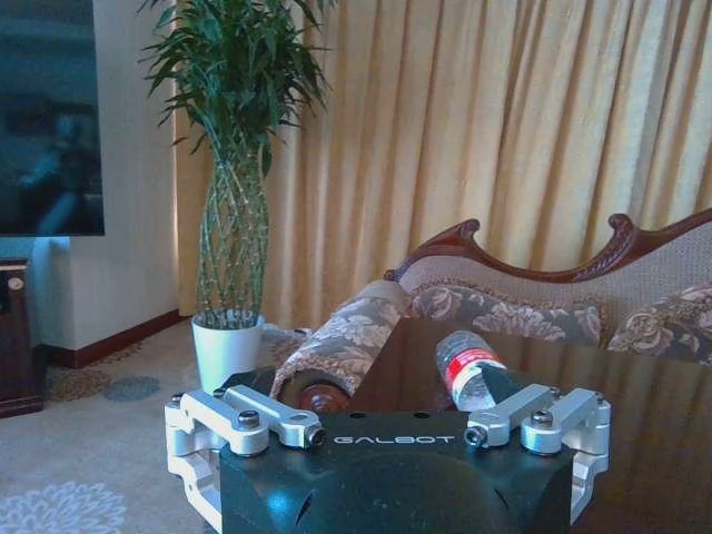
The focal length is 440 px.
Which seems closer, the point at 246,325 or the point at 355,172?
the point at 246,325

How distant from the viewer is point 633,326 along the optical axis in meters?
1.496

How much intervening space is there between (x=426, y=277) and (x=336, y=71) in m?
1.297

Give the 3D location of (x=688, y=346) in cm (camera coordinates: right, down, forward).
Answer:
(107.5, 24.2, 141.6)

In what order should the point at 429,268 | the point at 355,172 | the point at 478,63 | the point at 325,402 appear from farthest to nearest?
1. the point at 355,172
2. the point at 478,63
3. the point at 429,268
4. the point at 325,402

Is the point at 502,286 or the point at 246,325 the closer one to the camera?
the point at 502,286

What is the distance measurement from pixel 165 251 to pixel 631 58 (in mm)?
2708

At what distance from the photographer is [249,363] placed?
6.756 feet

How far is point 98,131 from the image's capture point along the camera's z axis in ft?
5.984

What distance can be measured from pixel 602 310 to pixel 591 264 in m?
0.227

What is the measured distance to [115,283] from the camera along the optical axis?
236.3 cm

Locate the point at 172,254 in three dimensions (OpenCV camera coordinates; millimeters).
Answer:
(-1180, -116, 2786)

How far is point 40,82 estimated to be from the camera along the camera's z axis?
167.3 cm

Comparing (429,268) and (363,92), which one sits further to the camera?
(363,92)

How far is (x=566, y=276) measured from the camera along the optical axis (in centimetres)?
176.6

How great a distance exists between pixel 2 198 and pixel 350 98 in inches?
64.53

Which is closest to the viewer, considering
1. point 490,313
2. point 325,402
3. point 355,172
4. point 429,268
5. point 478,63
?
point 325,402

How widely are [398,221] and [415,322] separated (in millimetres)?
1748

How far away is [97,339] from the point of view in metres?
2.277

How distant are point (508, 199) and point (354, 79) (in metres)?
1.044

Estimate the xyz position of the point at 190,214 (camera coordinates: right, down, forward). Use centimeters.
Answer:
(-105.1, -36.7, 274.6)

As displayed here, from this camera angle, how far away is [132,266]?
2474 mm

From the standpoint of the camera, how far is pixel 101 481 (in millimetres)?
1447
